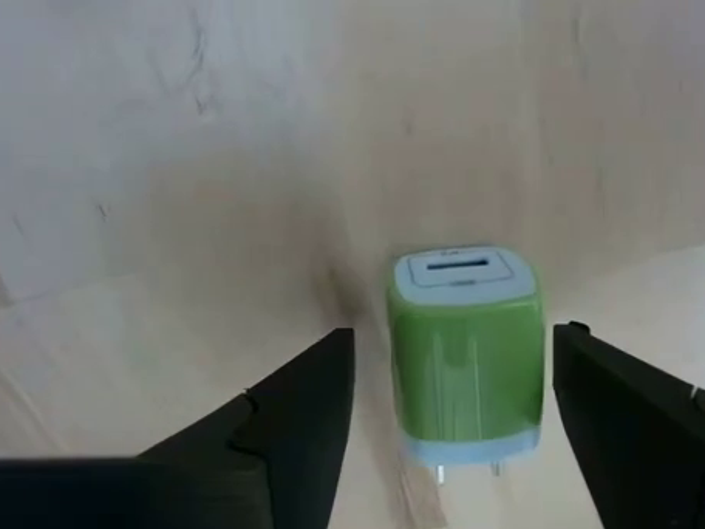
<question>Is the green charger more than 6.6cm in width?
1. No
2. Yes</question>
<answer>1.</answer>
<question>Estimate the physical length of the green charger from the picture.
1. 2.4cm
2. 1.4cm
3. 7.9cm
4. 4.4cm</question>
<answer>4.</answer>
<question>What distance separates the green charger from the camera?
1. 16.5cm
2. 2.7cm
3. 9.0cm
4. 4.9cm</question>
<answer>3.</answer>
